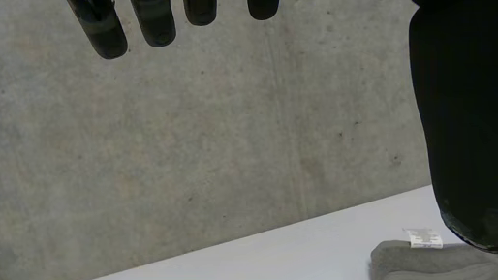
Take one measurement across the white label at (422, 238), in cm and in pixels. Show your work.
Real span ≈ 4.3 cm
Opposite edges: (410, 238), (441, 238)
Apparent span = 441 - 410 = 31 px
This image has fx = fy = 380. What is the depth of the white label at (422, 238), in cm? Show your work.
Depth = focal length * real span / apparent span = 380 * 4.3 / 31 = 52.7 cm
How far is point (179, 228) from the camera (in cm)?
71.1
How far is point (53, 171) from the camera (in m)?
0.64
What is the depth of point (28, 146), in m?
0.63
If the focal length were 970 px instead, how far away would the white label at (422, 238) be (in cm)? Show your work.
Depth = focal length * real span / apparent span = 970 * 4.3 / 31 = 134.5 cm
